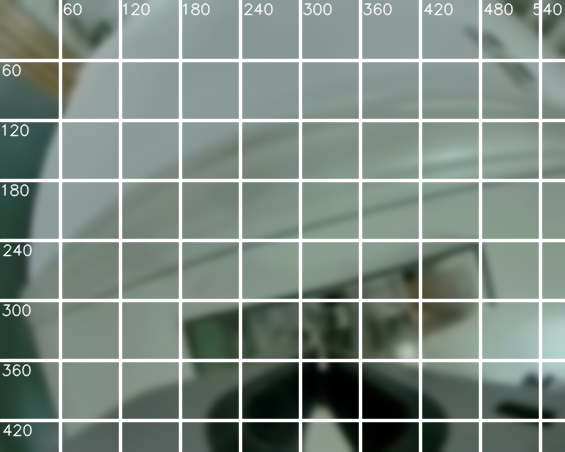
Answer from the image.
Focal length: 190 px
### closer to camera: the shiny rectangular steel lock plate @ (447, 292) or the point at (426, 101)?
The shiny rectangular steel lock plate @ (447, 292).

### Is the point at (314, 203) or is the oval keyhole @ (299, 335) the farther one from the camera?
The point at (314, 203).

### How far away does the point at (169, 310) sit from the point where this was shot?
About 7.4 in.

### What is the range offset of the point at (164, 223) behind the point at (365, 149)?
About 1.5 in.

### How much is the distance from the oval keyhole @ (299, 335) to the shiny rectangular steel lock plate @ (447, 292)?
About 5.5 in.

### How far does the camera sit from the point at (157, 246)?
About 8.1 in.

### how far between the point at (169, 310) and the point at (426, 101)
About 13.9 in.

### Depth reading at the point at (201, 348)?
About 6.6 in.

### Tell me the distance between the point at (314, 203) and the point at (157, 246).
About 7.1 in.

